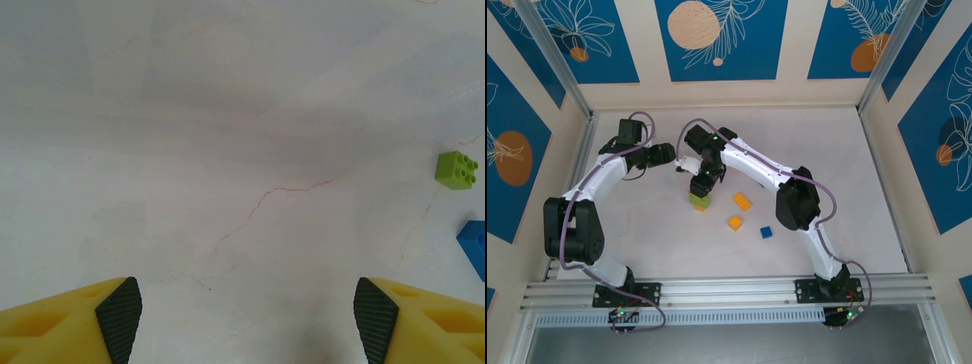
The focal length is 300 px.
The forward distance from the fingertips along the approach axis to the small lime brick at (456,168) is 21.5 centimeters.
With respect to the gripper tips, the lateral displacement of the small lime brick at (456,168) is 21.9 centimeters to the right.
